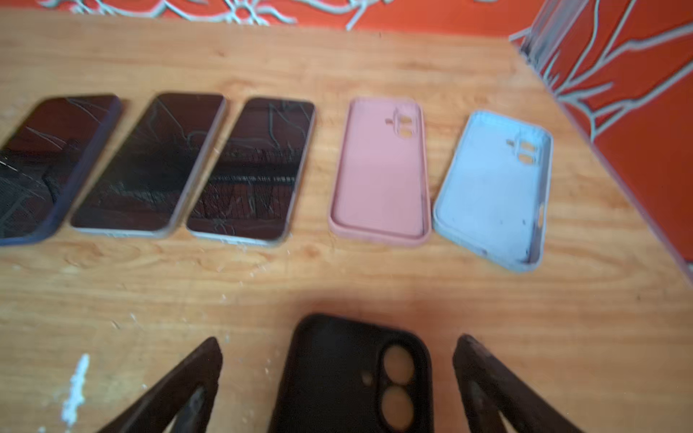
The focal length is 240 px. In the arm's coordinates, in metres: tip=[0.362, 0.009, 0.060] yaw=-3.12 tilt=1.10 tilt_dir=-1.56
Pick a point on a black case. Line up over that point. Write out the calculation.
Black case: at (338, 383)
Where the gripper would land: (334, 362)
Error right in the picture ≈ 0.002 m
Error up in the picture ≈ -0.009 m
Picture right, in the arm's axes = (cos(yaw), sin(yaw)) = (cos(-3.12), sin(-3.12)) = (-1.000, -0.022)
Picture up, in the arm's axes = (-sin(yaw), cos(yaw)) = (0.022, -1.000)
Move = error right · picture right + error up · picture up = 0.002 · (-1.000, -0.022) + (-0.009) · (0.022, -1.000) = (-0.002, 0.009) m
Target = tip + move = (0.362, 0.009) + (-0.002, 0.009) = (0.360, 0.018) m
Length of the move = √((-0.002)² + 0.009²) = 0.009 m
Lined up to begin with (within 0.02 m)? 0.009 < 0.02, so yes
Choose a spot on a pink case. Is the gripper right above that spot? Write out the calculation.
Pink case: at (378, 169)
Where the gripper would land: (334, 362)
Error right in the picture ≈ 0.038 m
Error up in the picture ≈ 0.130 m
Picture right, in the arm's axes = (cos(yaw), sin(yaw)) = (cos(-3.12), sin(-3.12)) = (-1.000, -0.022)
Picture up, in the arm's axes = (-sin(yaw), cos(yaw)) = (0.022, -1.000)
Move = error right · picture right + error up · picture up = 0.038 · (-1.000, -0.022) + 0.130 · (0.022, -1.000) = (-0.035, -0.131) m
Target = tip + move = (0.362, 0.009) + (-0.035, -0.131) = (0.327, -0.122) m
Length of the move = √((-0.035)² + (-0.131)²) = 0.136 m
Lined up (within 0.02 m)? 0.136 ≥ 0.02, so no
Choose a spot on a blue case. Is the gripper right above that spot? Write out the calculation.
Blue case: at (491, 191)
Where the gripper would land: (334, 362)
Error right in the picture ≈ 0.126 m
Error up in the picture ≈ 0.109 m
Picture right, in the arm's axes = (cos(yaw), sin(yaw)) = (cos(-3.12), sin(-3.12)) = (-1.000, -0.022)
Picture up, in the arm's axes = (-sin(yaw), cos(yaw)) = (0.022, -1.000)
Move = error right · picture right + error up · picture up = 0.126 · (-1.000, -0.022) + 0.109 · (0.022, -1.000) = (-0.124, -0.112) m
Target = tip + move = (0.362, 0.009) + (-0.124, -0.112) = (0.238, -0.103) m
Length of the move = √((-0.124)² + (-0.112)²) = 0.167 m
Lined up (within 0.02 m)? 0.167 ≥ 0.02, so no
